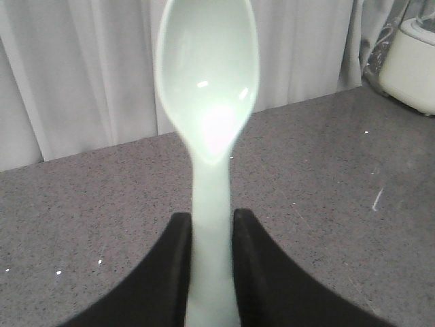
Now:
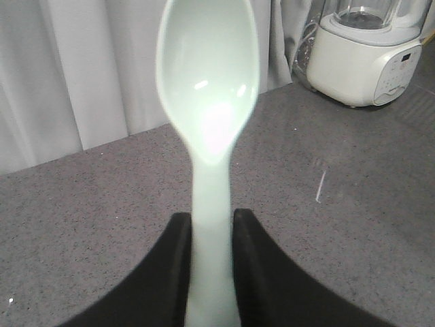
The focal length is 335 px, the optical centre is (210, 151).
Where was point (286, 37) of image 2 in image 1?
[362, 40]
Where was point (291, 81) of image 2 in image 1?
[361, 84]
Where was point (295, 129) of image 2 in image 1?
[366, 132]
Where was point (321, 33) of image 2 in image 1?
[400, 37]
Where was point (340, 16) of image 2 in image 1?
[422, 21]
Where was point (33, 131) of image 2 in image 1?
[120, 114]
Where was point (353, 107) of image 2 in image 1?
[427, 115]
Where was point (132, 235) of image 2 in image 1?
hidden
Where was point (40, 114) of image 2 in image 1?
[128, 98]
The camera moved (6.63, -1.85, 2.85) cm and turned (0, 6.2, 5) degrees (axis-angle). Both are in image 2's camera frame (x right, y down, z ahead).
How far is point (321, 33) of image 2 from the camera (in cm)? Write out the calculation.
Same point in image 1: (400, 37)
Lens distortion: small
With the camera's turn undone = (400, 37) rotated by (0, -6.2, -5) degrees = (345, 29)
Disparity in x = 345 - 321 = 24 px
Pixels from centre = 345 - 210 = 135 px
Depth = (focal length * move right - pixels from centre * move ahead) / disparity = (335 * 6.63 - 135 * 2.85) / 24 = (2221.05 - 384.75) / 24 = 1836.3 / 24 = 76.5 cm
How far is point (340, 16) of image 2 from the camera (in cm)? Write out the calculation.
Same point in image 1: (422, 21)
Lens distortion: small
With the camera's turn undone = (422, 21) rotated by (0, -6.2, -5) degrees = (363, 13)
Disparity in x = 363 - 340 = 23 px
Pixels from centre = 363 - 210 = 153 px
Depth = (focal length * move right - pixels from centre * move ahead) / disparity = (335 * 6.63 - 153 * 2.85) / 23 = (2221.05 - 436.05) / 23 = 1785 / 23 = 77.6 cm
